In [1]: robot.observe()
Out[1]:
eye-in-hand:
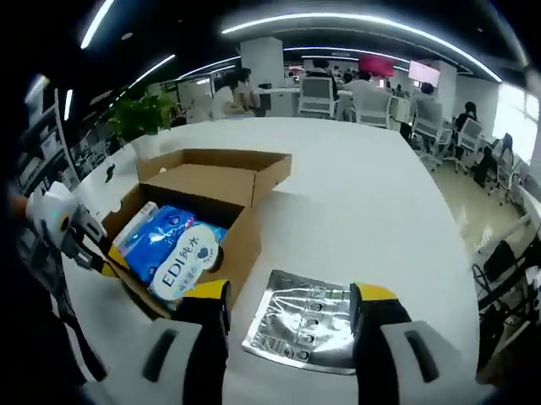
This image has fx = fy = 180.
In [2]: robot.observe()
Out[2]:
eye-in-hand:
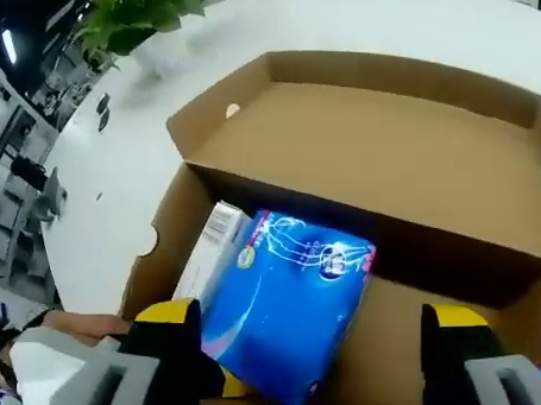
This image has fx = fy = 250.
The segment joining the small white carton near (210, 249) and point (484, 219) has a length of 19.0 centimeters.
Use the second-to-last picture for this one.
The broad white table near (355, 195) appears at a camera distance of 35.7 centimeters.
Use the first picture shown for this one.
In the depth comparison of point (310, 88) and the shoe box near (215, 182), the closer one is the shoe box near (215, 182).
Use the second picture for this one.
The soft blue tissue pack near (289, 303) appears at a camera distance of 15.6 centimeters.
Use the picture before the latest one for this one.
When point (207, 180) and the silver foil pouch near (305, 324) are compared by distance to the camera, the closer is the silver foil pouch near (305, 324).
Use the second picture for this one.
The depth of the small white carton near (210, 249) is 19.2 centimeters.
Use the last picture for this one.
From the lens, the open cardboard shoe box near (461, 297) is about 15.2 centimeters away.
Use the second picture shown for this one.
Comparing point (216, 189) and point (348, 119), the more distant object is point (216, 189).
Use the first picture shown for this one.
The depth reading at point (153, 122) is 56.7 centimeters.
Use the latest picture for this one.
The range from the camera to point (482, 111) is 15.7 centimeters.
